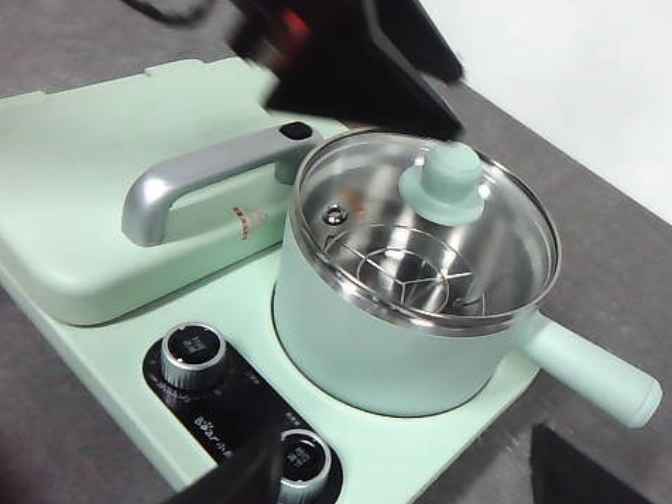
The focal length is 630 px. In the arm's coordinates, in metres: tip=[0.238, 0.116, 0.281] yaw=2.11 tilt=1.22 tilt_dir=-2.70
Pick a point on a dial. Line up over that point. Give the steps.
Dial: pixel (194, 350)
Going straight down, the gripper lands: below the image
Offset right in the image ≈ -0.073 m
Offset up in the image ≈ 0.160 m
Image right, in the arm's axes = (cos(yaw), sin(yaw)) = (cos(2.11), sin(2.11)) = (-0.513, 0.858)
Image up, in the arm's axes = (-sin(yaw), cos(yaw)) = (-0.858, -0.513)
Move = offset right · image right + offset up · image up = -0.073 · (-0.513, 0.858) + 0.160 · (-0.858, -0.513) = (-0.100, -0.145) m
Target = tip + move = (0.238, 0.116) + (-0.100, -0.145) = (0.138, -0.029) m
Distance to move = √((-0.100)² + (-0.145)²) = 0.176 m
Lined up already (within 0.02 m)? 0.176 ≥ 0.02, so no
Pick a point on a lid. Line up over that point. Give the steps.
Lid: pixel (398, 259)
Going straight down, the gripper lands: below the image
Offset right in the image ≈ 0.033 m
Offset up in the image ≈ 0.247 m
Image right, in the arm's axes = (cos(yaw), sin(yaw)) = (cos(2.11), sin(2.11)) = (-0.513, 0.858)
Image up, in the arm's axes = (-sin(yaw), cos(yaw)) = (-0.858, -0.513)
Move = offset right · image right + offset up · image up = 0.033 · (-0.513, 0.858) + 0.247 · (-0.858, -0.513) = (-0.229, -0.098) m
Target = tip + move = (0.238, 0.116) + (-0.229, -0.098) = (0.009, 0.018) m
Distance to move = √((-0.229)² + (-0.098)²) = 0.249 m
Lined up already (within 0.02 m)? 0.249 ≥ 0.02, so no
